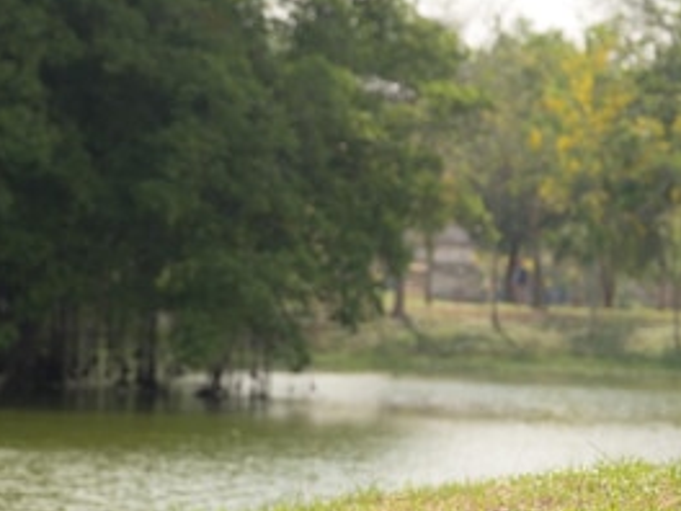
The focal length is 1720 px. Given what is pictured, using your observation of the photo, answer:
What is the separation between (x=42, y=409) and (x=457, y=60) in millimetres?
19995

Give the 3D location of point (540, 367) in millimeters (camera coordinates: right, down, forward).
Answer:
(8302, 4668, 71649)

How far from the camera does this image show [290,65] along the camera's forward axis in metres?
45.9

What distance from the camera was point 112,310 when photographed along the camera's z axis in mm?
44197

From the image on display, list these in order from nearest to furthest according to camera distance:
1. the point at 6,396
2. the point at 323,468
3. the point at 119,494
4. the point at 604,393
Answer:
the point at 119,494
the point at 323,468
the point at 6,396
the point at 604,393

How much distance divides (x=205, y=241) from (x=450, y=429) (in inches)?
368

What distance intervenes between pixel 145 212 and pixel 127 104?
3.24 m

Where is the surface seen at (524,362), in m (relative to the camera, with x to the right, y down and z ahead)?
(7.85, 4.57, 73.46)

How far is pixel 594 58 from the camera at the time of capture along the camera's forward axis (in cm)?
8025

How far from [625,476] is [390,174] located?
33797mm

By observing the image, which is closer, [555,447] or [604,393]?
[555,447]

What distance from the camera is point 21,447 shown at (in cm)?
2837

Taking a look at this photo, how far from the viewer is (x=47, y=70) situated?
146ft

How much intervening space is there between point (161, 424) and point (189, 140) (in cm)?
912

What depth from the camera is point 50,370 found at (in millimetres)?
45594

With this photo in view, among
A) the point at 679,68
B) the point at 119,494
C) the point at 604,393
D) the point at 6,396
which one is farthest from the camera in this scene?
the point at 679,68

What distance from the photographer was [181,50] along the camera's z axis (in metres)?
43.1

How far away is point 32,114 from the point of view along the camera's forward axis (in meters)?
40.4

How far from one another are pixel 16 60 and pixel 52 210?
3.97 m

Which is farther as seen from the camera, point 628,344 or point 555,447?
point 628,344

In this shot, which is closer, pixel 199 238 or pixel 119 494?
pixel 119 494

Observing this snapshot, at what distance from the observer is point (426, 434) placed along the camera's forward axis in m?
35.0

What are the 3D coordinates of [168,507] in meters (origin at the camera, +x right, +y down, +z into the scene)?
(-2.10, 3.07, 20.89)
